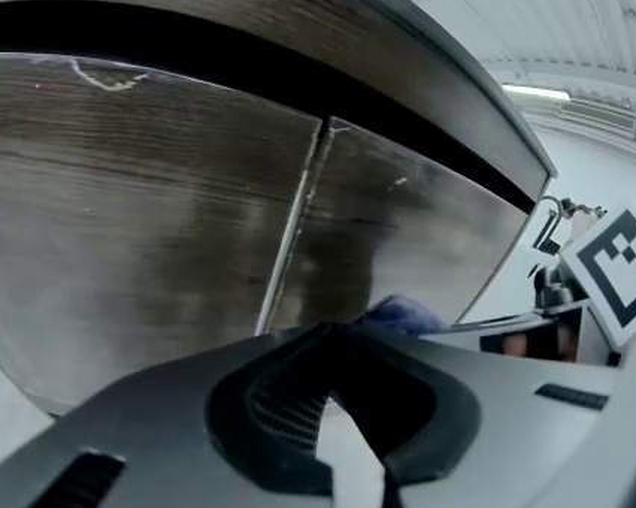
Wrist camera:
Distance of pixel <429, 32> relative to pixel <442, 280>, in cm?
Just about 27.2 cm.
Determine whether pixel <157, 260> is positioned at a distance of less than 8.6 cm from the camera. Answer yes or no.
no
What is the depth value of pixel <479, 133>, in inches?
Looks like 6.1 in.
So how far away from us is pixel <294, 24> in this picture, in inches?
Maybe 3.1 in.
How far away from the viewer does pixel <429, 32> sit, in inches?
Close to 3.7 in.
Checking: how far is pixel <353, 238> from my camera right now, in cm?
Depth: 18.5 cm.
